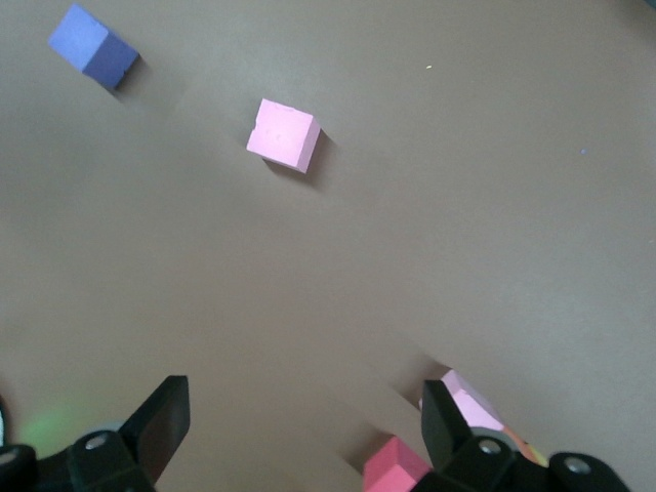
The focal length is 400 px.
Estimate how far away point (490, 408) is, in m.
0.49
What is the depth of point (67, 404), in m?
0.57
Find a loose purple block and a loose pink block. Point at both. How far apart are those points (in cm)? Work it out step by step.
Loose purple block: at (91, 46), depth ≈ 46.9 cm
Loose pink block: at (284, 135), depth ≈ 44.2 cm
Gap in the image plane ≈ 26.0 cm
Depth gap = 46.9 − 44.2 = 2.7 cm
Distance = √(gap in the image plane² + depth gap²) = √(26.0² + 2.7²) = 26.1 cm
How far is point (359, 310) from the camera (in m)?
0.50
